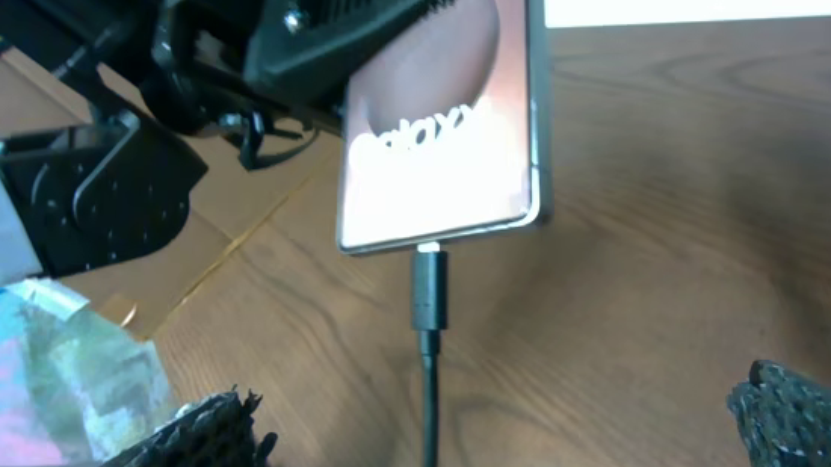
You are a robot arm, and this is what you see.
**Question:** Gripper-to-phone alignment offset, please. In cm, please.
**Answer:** 0.9 centimeters to the left; 4.9 centimeters up

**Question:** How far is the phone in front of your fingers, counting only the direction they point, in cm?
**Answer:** 7.5 centimeters

